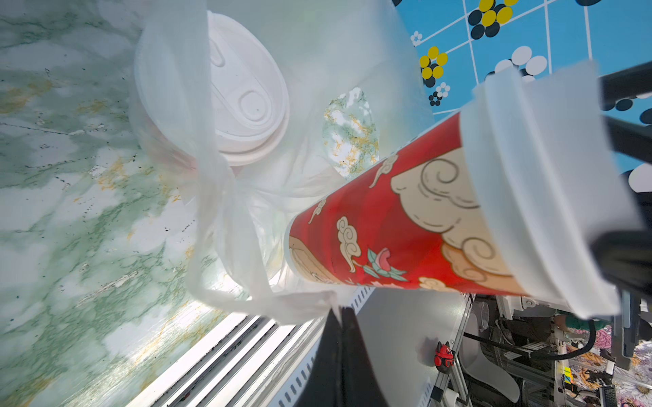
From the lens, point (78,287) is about 20.7 cm away.
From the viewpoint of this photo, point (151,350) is 23.9 cm away.
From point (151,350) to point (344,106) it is 45.1 cm.
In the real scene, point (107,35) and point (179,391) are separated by 36.2 cm, point to point.
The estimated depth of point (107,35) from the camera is 23.2 cm.
